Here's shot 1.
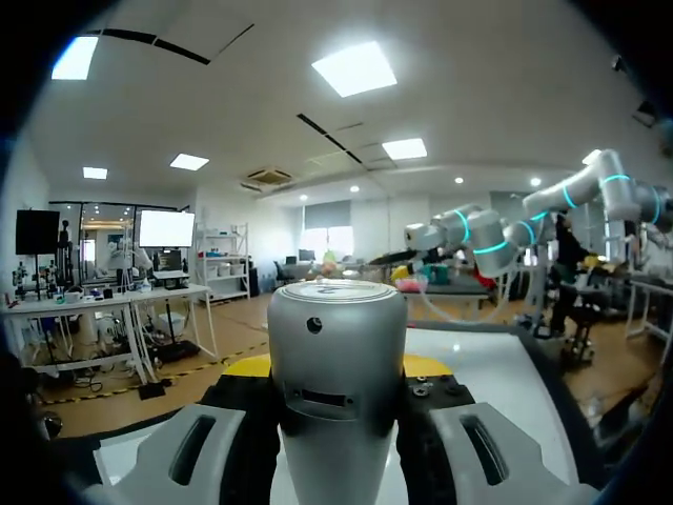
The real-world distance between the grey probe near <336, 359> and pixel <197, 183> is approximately 520 centimeters.
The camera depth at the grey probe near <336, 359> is 7 centimeters.
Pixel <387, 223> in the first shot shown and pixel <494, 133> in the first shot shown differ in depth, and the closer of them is pixel <494, 133> in the first shot shown.
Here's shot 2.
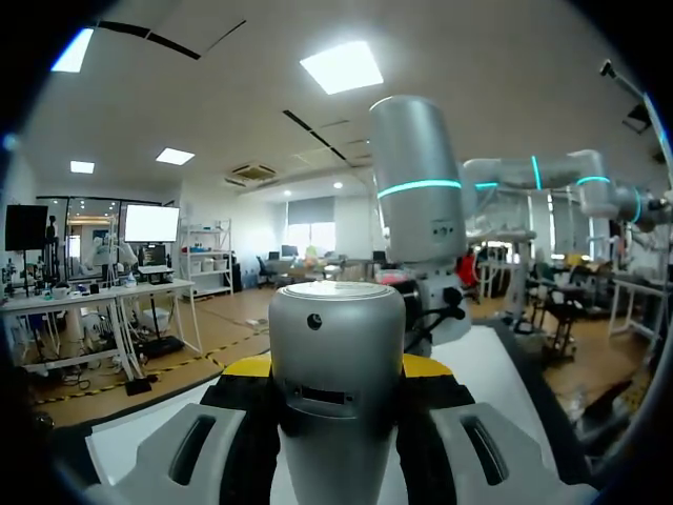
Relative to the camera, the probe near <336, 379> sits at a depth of 7 centimeters.
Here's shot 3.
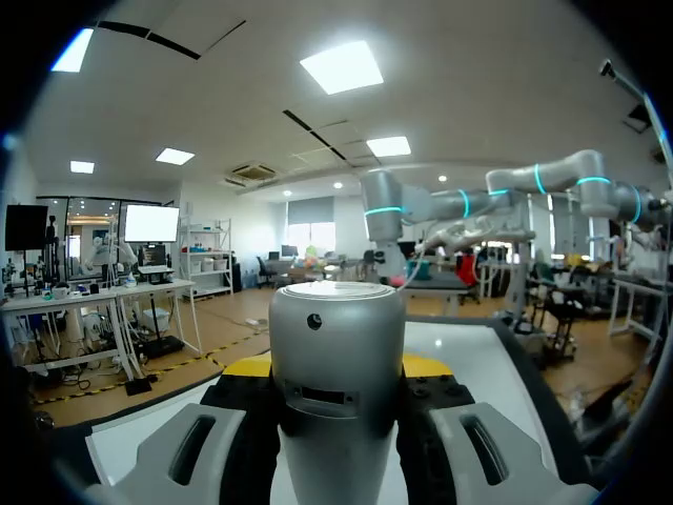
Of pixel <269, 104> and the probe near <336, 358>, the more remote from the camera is pixel <269, 104>.
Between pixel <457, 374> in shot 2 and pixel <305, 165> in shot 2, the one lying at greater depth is pixel <305, 165> in shot 2.
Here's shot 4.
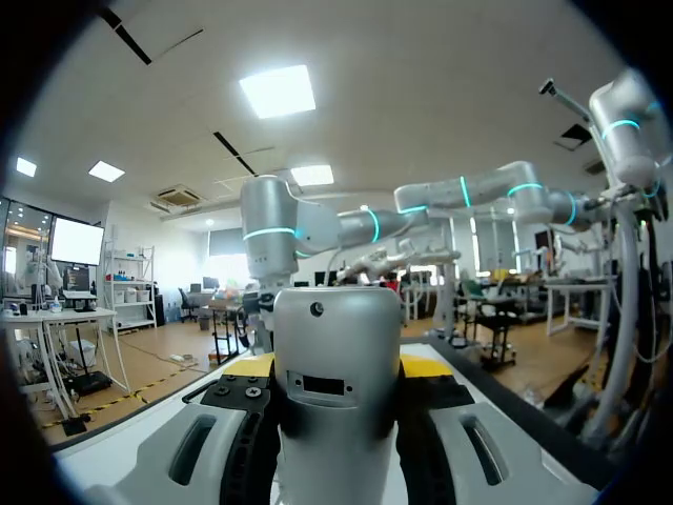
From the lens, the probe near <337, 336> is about 7 centimeters away.
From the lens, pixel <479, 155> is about 256 centimeters away.
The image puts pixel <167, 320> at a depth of 394 centimeters.
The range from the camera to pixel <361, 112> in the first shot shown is 215 centimeters.
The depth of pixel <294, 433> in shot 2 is 7 centimeters.
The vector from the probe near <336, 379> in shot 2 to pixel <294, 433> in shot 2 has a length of 4 centimeters.
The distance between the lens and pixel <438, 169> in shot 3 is 366 centimeters.
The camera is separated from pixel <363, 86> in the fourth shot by 155 centimeters.
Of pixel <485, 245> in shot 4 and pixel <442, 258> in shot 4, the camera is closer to pixel <442, 258> in shot 4.
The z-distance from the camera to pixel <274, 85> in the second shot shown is 161 centimeters.
